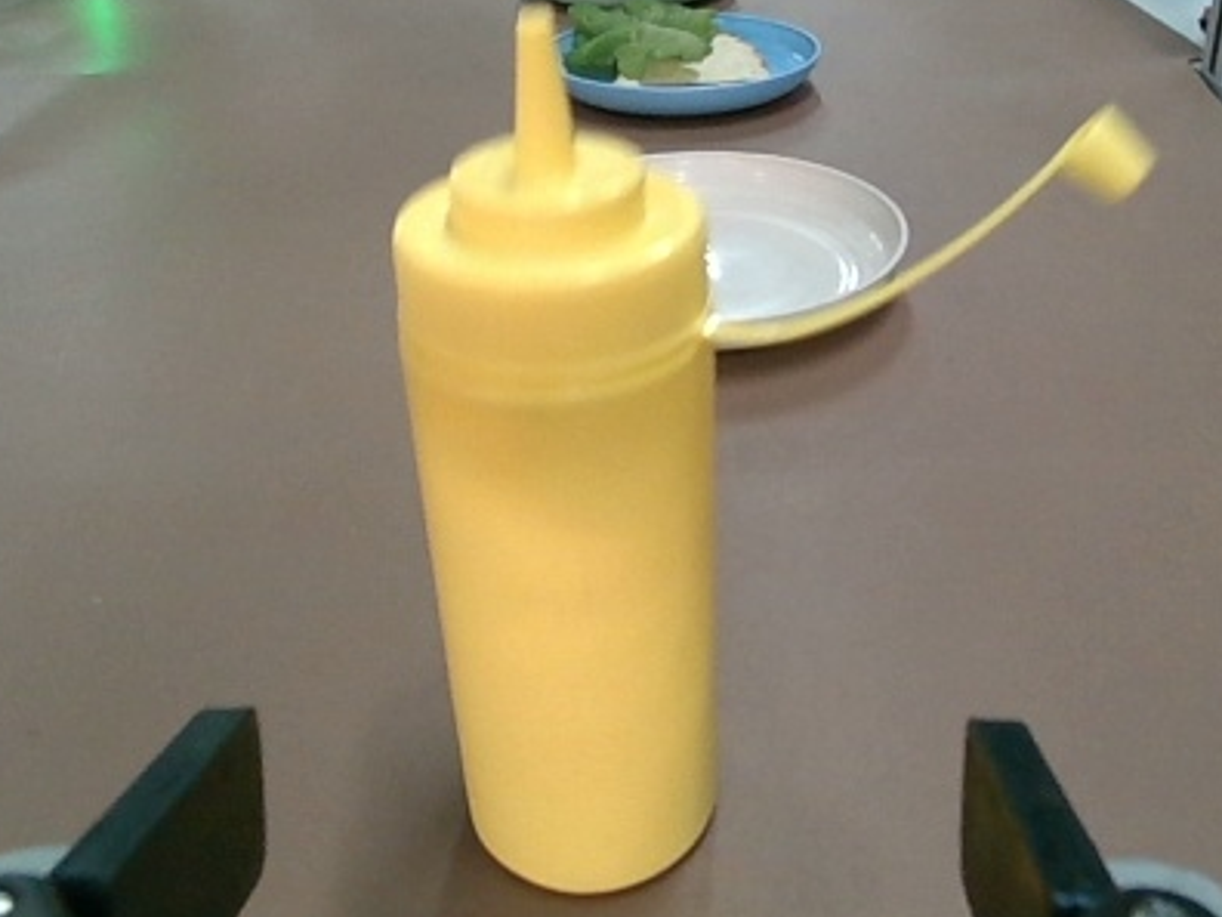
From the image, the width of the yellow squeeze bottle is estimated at 0.060 m.
